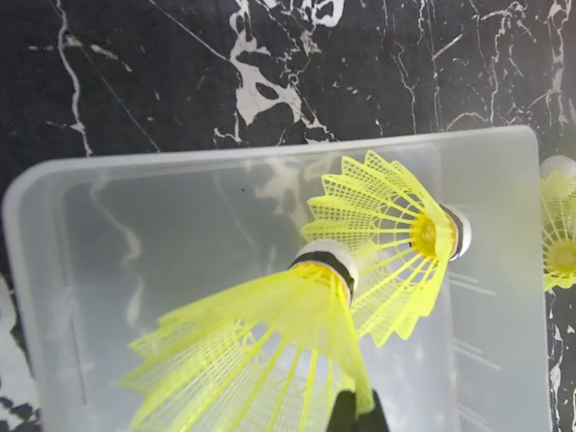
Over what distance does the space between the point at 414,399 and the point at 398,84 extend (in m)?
0.153

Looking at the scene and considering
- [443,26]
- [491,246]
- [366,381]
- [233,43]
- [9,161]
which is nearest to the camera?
[366,381]

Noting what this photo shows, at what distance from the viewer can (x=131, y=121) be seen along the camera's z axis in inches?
5.48

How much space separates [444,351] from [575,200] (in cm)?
11.6

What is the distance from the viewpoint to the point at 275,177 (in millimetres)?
159

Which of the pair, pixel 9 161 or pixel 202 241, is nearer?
pixel 9 161

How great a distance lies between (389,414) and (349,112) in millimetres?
141

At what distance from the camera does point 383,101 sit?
0.178m

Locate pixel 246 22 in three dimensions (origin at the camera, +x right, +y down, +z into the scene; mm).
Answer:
(-15, -71, 151)

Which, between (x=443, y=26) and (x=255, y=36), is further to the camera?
(x=443, y=26)

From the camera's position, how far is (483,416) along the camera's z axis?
0.639 feet

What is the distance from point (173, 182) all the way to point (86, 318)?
4.8 cm

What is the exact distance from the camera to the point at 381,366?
186mm

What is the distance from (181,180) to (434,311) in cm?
14.1

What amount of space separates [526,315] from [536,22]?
0.183m

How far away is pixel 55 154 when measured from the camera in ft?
0.435

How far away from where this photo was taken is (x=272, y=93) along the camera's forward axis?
0.515 feet

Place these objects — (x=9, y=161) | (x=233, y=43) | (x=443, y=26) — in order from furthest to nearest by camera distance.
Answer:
(x=443, y=26) → (x=233, y=43) → (x=9, y=161)

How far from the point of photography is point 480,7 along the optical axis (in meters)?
0.201

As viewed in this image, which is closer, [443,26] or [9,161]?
[9,161]

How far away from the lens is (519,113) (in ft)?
0.724

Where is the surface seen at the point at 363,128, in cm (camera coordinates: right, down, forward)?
(3.6, -3.9, 17.5)

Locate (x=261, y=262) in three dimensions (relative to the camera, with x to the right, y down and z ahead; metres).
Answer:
(-0.009, 0.017, 0.159)
